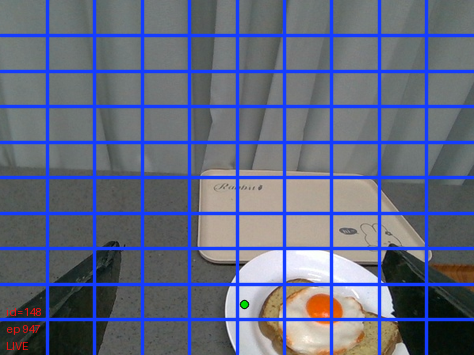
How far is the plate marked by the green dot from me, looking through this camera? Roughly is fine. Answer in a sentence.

It's roughly 38 centimetres from the lens.

